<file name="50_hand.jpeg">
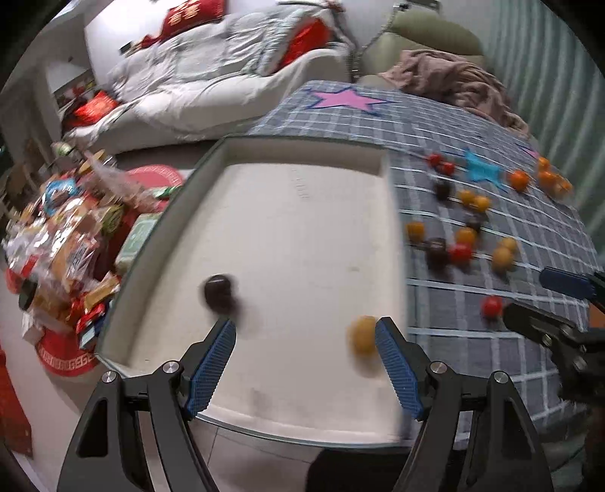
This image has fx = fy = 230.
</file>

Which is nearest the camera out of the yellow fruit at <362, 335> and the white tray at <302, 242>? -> The yellow fruit
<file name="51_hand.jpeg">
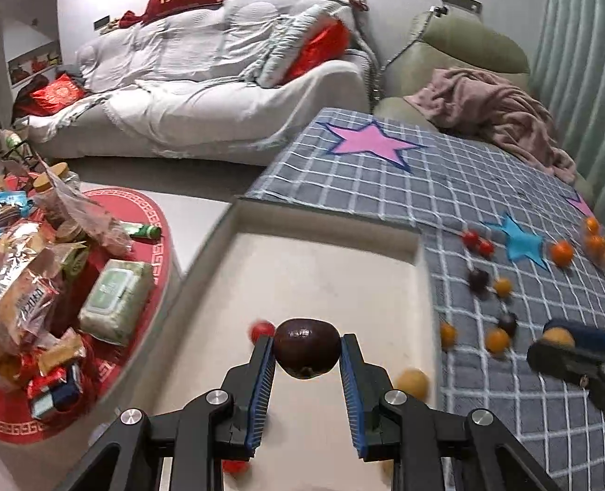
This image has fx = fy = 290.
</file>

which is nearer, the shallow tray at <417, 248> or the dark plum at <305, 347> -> The dark plum
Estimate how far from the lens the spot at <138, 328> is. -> 40.3 centimetres
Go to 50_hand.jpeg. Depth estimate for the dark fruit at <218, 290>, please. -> 15.1 centimetres
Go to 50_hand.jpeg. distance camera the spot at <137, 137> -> 114.6 centimetres
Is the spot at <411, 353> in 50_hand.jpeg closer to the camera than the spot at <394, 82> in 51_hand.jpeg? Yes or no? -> Yes
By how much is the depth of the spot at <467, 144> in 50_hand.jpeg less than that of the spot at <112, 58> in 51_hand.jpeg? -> 118.1 centimetres
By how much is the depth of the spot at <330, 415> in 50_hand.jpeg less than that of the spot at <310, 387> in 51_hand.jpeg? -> 6.9 centimetres
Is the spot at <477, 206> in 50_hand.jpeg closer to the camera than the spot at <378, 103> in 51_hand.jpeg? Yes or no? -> Yes
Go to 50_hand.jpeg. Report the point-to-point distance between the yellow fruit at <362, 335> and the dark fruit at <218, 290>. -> 9.8 centimetres
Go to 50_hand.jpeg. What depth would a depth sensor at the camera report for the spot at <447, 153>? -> 30.0 centimetres
